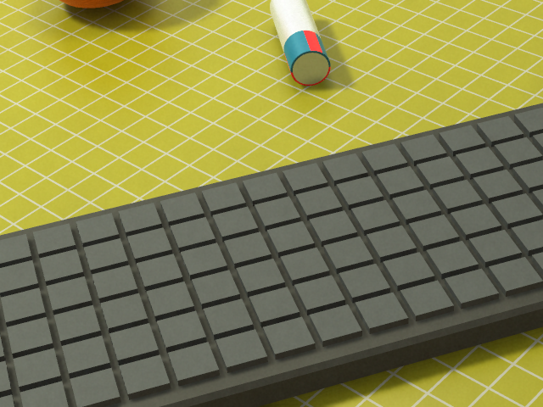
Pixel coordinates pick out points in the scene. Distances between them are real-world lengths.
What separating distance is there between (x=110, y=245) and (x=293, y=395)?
0.364 feet

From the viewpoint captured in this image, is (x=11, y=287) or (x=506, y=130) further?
(x=506, y=130)

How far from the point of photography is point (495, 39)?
0.68 metres

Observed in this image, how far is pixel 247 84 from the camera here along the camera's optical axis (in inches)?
26.08

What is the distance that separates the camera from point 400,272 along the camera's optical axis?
508mm

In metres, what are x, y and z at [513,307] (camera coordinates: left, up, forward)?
(-0.094, -0.040, 0.491)

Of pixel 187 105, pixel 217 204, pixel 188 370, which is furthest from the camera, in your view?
pixel 187 105

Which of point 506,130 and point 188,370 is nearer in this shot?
point 188,370

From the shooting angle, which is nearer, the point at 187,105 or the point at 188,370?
the point at 188,370

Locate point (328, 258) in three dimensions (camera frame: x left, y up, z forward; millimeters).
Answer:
(-24, -23, 522)

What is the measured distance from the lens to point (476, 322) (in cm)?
48.7

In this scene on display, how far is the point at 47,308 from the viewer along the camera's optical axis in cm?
51.2

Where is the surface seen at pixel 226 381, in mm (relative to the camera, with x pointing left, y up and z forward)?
(17, -66, 472)

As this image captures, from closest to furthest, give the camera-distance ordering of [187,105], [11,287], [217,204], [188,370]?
[188,370] < [11,287] < [217,204] < [187,105]

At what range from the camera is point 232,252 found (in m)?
0.53

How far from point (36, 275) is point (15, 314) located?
0.077 feet

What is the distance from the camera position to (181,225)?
0.54 metres

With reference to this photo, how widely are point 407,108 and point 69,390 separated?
0.24 metres

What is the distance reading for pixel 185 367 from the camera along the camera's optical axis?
0.47m

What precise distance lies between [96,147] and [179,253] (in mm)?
116

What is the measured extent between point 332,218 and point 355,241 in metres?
0.02

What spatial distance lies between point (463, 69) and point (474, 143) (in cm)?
9.4

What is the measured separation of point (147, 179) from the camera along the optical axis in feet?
1.97
